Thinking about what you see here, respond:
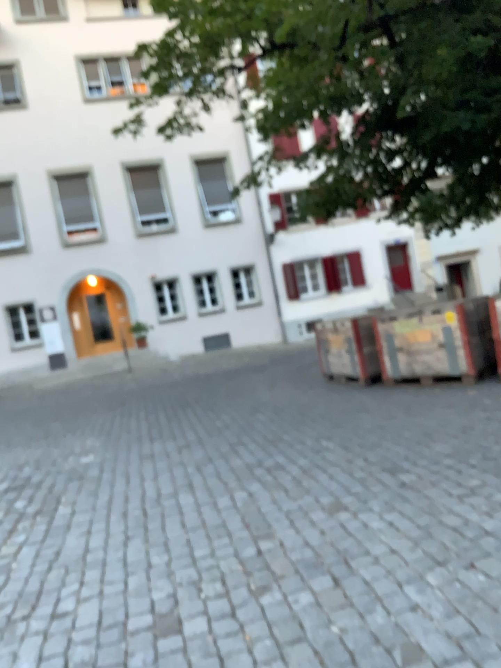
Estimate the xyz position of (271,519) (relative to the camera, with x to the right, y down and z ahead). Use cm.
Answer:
(14, 118, 348)

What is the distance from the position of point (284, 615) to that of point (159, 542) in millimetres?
1189

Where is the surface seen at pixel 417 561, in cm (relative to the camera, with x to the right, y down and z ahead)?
(80, 111, 269)

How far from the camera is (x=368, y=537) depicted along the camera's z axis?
3018 mm

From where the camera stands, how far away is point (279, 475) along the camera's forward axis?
434cm

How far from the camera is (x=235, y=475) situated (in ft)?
14.9

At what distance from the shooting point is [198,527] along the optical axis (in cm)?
354

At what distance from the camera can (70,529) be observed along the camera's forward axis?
385cm

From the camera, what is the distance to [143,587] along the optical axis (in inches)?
113

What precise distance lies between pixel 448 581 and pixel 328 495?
4.30 feet

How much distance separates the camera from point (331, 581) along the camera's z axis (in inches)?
103

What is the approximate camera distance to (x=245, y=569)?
9.44ft

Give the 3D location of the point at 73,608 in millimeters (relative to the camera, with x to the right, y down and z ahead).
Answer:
(-861, 1375, 2768)

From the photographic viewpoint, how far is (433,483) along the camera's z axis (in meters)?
3.67
